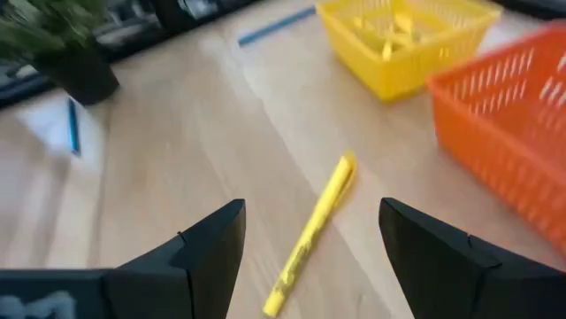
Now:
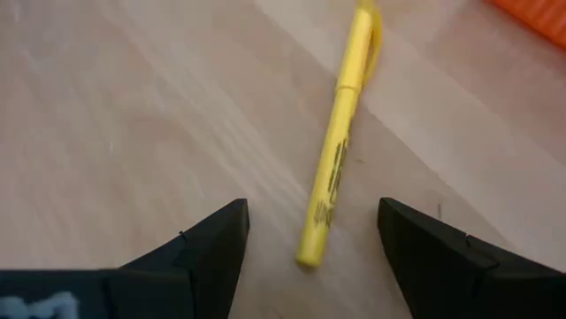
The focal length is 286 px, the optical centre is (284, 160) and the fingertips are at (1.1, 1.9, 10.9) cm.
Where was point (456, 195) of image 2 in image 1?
[374, 291]
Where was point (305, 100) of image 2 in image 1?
[297, 215]
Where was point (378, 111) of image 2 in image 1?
[340, 226]
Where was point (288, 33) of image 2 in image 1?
[301, 170]
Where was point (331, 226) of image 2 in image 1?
[288, 295]
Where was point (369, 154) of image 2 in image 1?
[325, 257]
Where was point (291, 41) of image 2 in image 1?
[301, 176]
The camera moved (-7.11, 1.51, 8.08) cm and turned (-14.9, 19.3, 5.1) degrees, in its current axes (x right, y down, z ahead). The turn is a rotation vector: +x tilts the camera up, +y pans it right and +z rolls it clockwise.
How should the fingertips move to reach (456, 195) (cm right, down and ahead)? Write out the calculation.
Match in image 1: (374, 291)
Lens distortion: small
Corrected for the turn = (374, 291) rotated by (14.9, -19.3, -5.1) degrees = (278, 201)
Disparity in x = 278 − 456 = -178 px
Pixels from centre = 278 − 284 = -6 px
Depth = (focal length × move right − pixels from centre × move ahead) / disparity = (286 × (-7.11) − (-6) × 8.08) / (-178) = (-2033.46 − (-48.48)) / (-178) = -1984.98 / (-178) = 11.2 cm
Right of the camera = (x − centre x) × depth / focal length = (456 − 284) × 11.2 / 286 = 6.7 cm
Down from the camera = (y − centre y) × depth / focal length = (195 − 160) × 11.2 / 286 = 1.4 cm
From the fingertips = (right, down, depth) − fingertips = (6.7, 1.4, 11.2) − (1.1, 1.9, 10.9) = (5.6, -0.5, 0.3) cm
Is that point where the fingertips would close? no
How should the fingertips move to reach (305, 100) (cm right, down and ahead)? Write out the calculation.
Match in image 1: (297, 215)
Lens distortion: small
Corrected for the turn = (297, 215) rotated by (14.9, -19.3, -5.1) degrees = (200, 143)
Disparity in x = 200 − 305 = -105 px
Pixels from centre = 200 − 284 = -84 px
Depth = (focal length × move right − pixels from centre × move ahead) / disparity = (286 × (-7.11) − (-84) × 8.08) / (-105) = (-2033.46 − (-678.72)) / (-105) = -1354.74 / (-105) = 12.9 cm
Right of the camera = (x − centre x) × depth / focal length = (305 − 284) × 12.9 / 286 = 0.9 cm
Down from the camera = (y − centre y) × depth / focal length = (100 − 160) × 12.9 / 286 = -2.7 cm
From the fingertips = (right, down, depth) − fingertips = (0.9, -2.7, 12.9) − (1.1, 1.9, 10.9) = (-0.2, -4.6, 2.0) cm
Is that point where the fingertips would close? no
